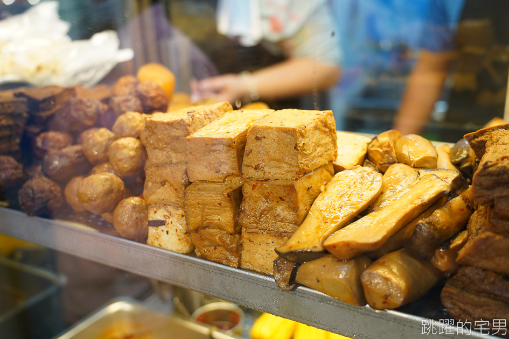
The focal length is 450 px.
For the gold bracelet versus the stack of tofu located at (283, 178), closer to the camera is the stack of tofu.
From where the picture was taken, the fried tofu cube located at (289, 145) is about 32.7 centimeters away.
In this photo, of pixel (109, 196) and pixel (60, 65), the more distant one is pixel (60, 65).
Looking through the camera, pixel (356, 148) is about 38.5 centimeters away.
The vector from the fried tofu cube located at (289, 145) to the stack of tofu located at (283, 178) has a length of 2.7 centimeters.
